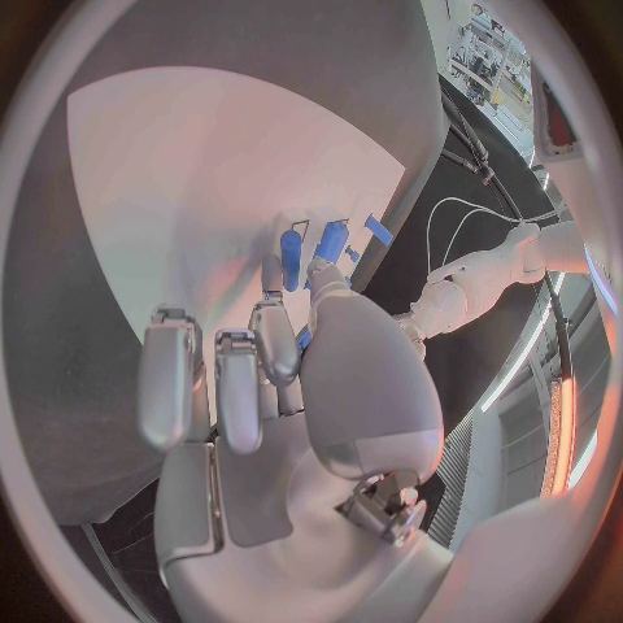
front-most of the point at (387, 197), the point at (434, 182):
The point at (387, 197).
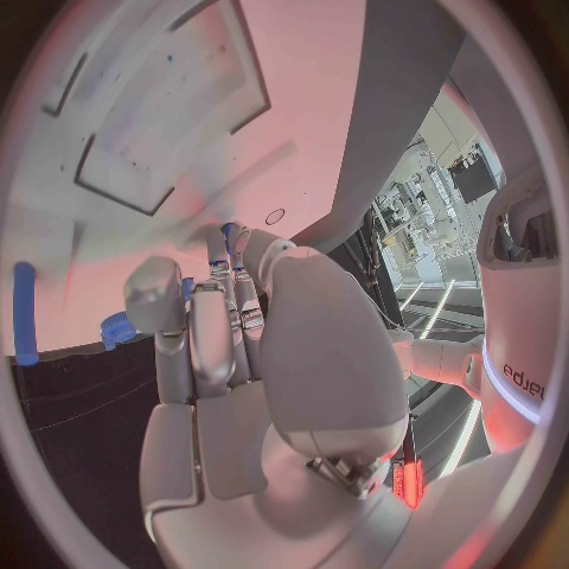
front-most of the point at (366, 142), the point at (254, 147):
The point at (254, 147).
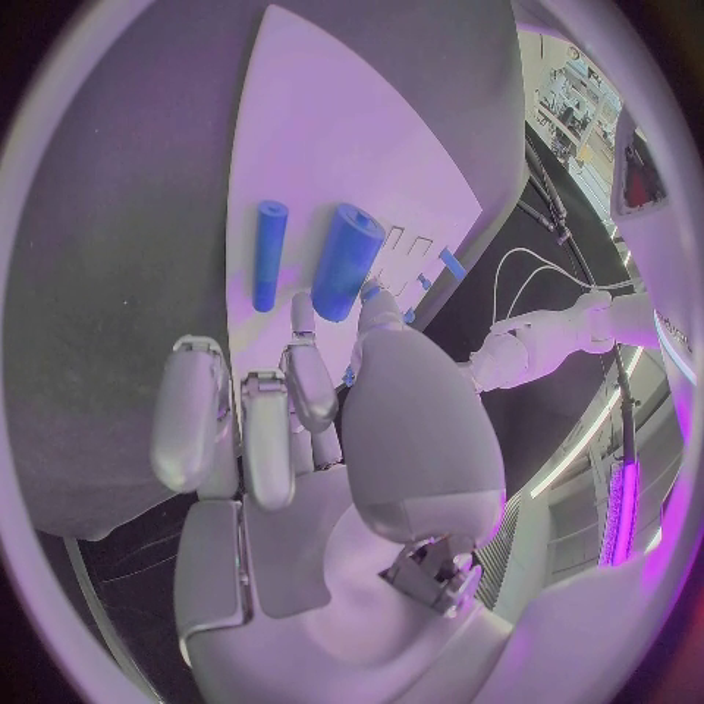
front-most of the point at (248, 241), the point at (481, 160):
The point at (248, 241).
